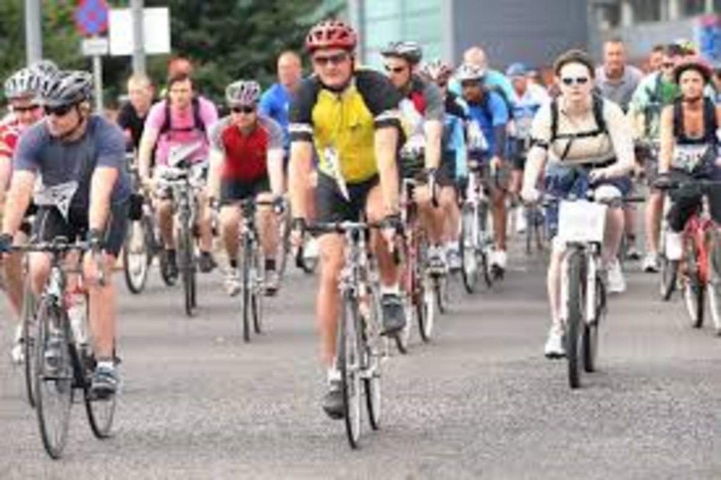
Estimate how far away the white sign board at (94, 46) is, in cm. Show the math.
Edge pixels: (80, 46), (108, 46)
True size: about 33.4 cm
Apparent size = 108 - 80 = 28 px
Focal length: about 2350 px
Distance = focal length * true size / apparent size = 2350 * 33.4 / 28 = 2803.2 cm
